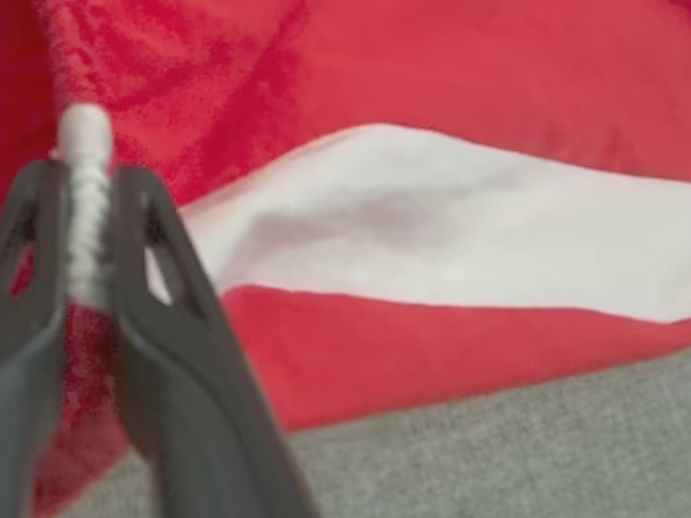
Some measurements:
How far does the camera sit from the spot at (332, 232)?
14.5 cm
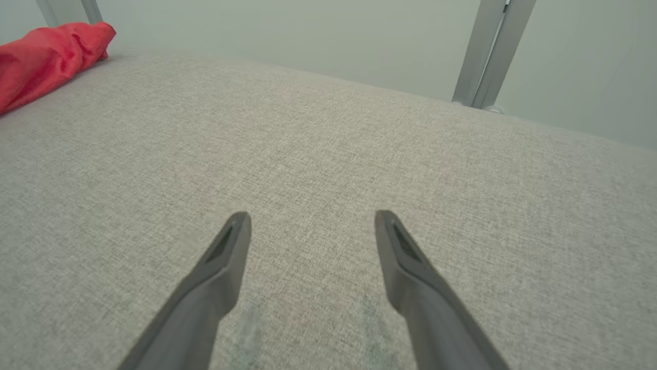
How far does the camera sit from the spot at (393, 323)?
12.1 cm
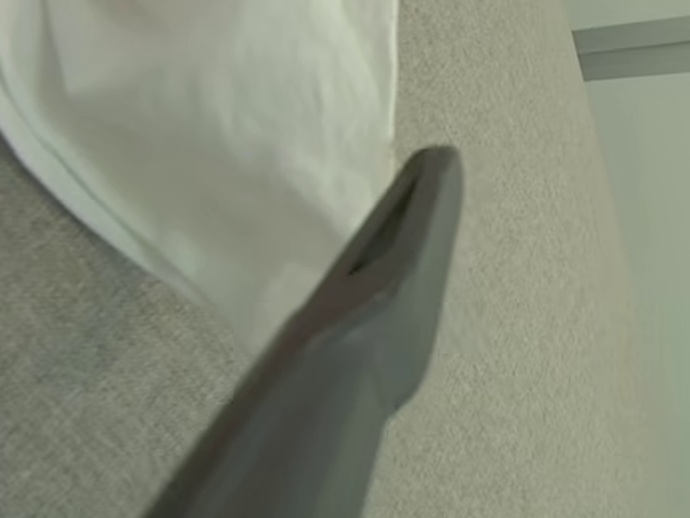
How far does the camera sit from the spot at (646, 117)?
78.0 cm
